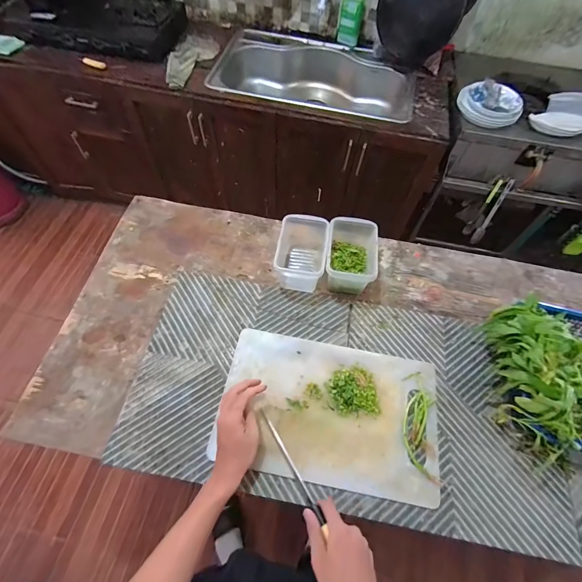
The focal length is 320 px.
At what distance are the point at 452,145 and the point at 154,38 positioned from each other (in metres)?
1.305

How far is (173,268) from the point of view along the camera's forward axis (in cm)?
76.0

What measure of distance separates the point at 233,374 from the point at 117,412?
0.721ft

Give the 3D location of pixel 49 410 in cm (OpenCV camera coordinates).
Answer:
(-43.7, 21.7, 58.6)

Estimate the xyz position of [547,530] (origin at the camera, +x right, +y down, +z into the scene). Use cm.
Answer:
(41.9, 39.1, 52.9)

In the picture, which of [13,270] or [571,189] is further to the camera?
[13,270]

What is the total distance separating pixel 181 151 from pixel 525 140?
1.401 m

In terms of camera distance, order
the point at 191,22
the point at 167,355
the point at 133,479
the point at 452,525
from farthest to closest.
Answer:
the point at 191,22 > the point at 133,479 > the point at 167,355 > the point at 452,525

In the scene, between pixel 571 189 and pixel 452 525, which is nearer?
pixel 452 525

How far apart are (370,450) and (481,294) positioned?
439 millimetres

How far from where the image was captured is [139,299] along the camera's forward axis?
713 mm

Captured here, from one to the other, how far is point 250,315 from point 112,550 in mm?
1199

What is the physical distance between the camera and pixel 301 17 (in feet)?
4.833

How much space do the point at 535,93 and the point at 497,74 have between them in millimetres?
182

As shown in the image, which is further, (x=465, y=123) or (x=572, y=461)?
(x=465, y=123)

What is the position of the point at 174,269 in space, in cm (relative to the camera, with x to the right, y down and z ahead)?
(-27.4, -5.0, 75.9)

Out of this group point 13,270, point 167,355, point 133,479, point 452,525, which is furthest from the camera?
point 13,270

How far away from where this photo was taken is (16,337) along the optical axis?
5.008 feet

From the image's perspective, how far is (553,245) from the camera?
1394 mm

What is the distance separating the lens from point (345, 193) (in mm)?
1441

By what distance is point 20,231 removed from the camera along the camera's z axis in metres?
1.912

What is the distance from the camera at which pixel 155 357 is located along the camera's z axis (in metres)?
0.644

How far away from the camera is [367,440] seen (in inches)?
22.77
